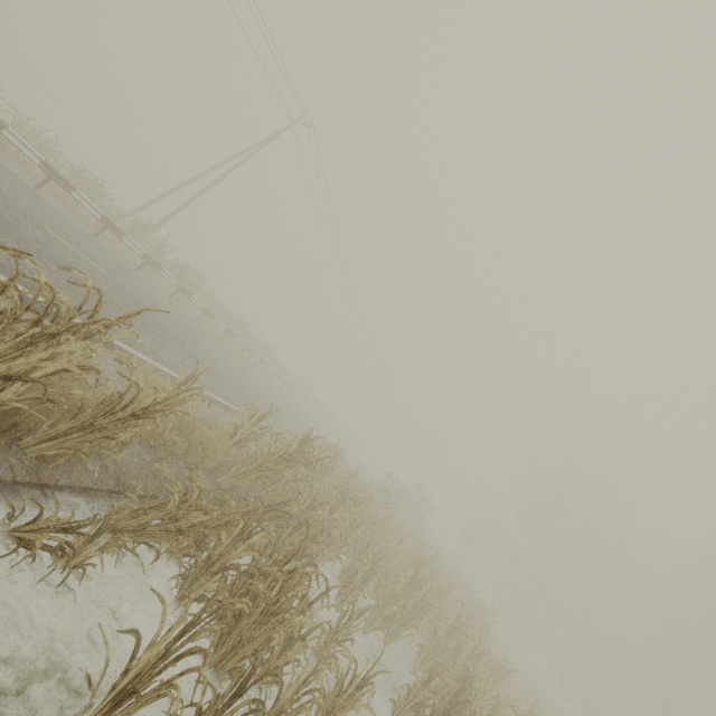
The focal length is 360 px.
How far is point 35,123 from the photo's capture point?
86.2 ft

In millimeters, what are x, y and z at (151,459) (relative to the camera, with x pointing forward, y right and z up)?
(5602, -3230, -1584)

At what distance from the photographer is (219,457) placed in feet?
21.4

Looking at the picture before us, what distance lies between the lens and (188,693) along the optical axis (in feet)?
13.0

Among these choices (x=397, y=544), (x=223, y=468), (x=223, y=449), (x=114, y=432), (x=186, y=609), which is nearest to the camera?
(x=186, y=609)

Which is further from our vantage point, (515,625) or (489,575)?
(489,575)

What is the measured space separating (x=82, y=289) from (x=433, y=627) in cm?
1348

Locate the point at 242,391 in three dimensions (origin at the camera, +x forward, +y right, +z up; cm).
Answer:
(1395, -451, -129)

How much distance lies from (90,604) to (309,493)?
4.21 meters

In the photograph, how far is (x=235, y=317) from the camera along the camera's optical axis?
2105 cm

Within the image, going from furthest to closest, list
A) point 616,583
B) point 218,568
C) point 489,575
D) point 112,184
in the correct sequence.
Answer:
point 112,184 > point 489,575 > point 616,583 > point 218,568

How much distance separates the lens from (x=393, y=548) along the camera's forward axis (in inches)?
463

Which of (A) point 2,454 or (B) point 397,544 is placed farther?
(B) point 397,544

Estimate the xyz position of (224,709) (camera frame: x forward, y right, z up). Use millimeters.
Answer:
(3180, -1187, -3125)

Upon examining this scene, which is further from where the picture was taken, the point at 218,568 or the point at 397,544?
the point at 397,544

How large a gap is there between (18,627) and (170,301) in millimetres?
14018

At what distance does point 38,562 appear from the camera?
373 cm

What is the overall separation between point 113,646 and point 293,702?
2.03 m

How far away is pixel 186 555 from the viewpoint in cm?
478

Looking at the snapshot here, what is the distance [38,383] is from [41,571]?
6.21ft

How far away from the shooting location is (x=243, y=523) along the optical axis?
464 cm
